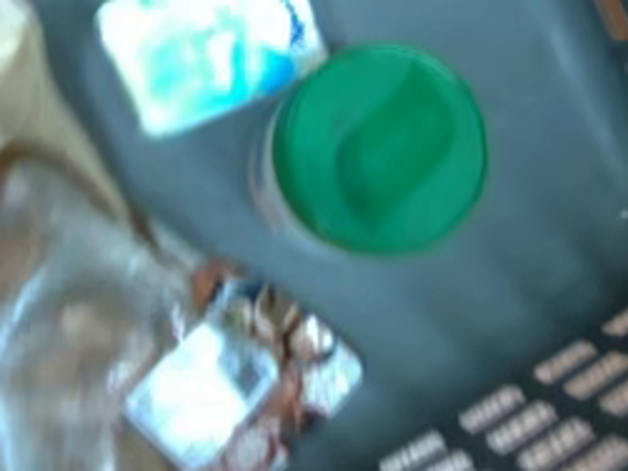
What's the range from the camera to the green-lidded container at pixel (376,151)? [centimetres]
The green-lidded container at pixel (376,151) sits about 24.7 cm away.
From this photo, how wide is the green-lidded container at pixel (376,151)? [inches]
I'd say 2.6 in.
